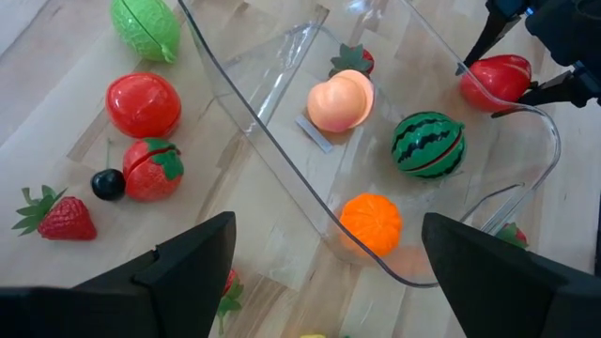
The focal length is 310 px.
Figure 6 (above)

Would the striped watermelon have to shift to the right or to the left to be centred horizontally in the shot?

left

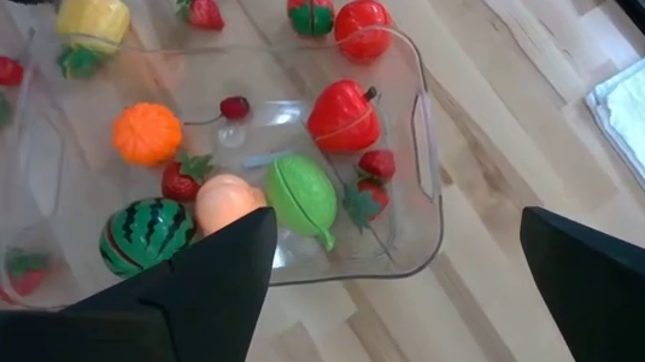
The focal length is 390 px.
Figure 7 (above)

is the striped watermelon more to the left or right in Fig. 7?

left

